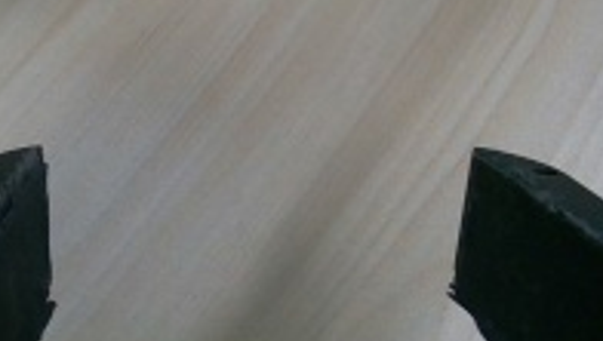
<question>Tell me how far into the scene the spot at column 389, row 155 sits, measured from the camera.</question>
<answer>Depth: 7.0 in.</answer>
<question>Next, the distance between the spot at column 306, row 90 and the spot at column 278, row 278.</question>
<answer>Estimated: 2.0 in.</answer>
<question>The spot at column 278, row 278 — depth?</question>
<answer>6.5 in or so.</answer>
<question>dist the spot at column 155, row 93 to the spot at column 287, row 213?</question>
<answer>Around 1.9 in.</answer>
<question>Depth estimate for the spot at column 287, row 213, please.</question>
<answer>The depth is 6.7 in.</answer>
